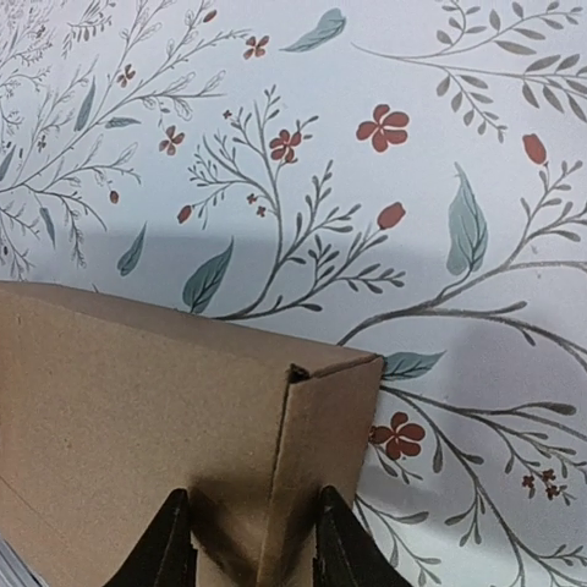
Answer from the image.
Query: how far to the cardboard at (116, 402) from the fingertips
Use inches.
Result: 1.8 inches.
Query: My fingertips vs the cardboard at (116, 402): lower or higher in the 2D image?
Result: Lower.
